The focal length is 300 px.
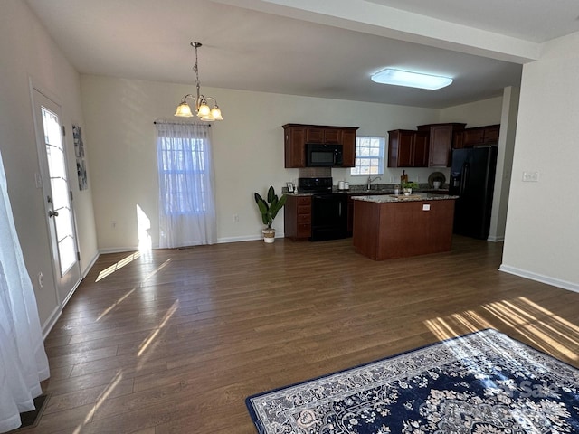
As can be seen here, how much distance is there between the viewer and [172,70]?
168 inches

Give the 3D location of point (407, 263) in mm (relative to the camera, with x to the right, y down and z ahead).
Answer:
(1688, 666, 4277)

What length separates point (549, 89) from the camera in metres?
3.39

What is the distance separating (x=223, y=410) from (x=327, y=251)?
3432 millimetres

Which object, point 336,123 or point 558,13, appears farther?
point 336,123

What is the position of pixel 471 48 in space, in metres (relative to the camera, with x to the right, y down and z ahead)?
(1.87, -1.73, 3.06)

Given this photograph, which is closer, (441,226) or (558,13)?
(558,13)

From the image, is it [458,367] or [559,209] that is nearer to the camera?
[458,367]

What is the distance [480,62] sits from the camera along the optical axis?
3979 millimetres

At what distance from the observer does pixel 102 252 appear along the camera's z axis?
4.89 metres

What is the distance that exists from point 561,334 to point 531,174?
2.02 m

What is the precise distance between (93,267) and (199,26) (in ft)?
11.2

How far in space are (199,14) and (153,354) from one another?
2916 mm

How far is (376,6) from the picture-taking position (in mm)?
2502

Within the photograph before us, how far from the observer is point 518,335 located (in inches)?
95.3

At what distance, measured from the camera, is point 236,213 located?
5.66 m

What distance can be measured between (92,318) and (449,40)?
424 centimetres

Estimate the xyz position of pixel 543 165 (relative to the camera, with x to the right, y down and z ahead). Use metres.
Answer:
(2.98, -0.60, 3.51)

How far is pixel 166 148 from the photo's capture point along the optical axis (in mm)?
5016

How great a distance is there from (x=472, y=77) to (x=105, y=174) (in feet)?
19.6

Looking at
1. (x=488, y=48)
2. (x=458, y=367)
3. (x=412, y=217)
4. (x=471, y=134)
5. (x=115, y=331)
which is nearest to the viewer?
(x=458, y=367)

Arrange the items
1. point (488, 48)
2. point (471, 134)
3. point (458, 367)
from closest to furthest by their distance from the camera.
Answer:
point (458, 367) → point (488, 48) → point (471, 134)

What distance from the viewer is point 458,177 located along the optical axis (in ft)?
20.0
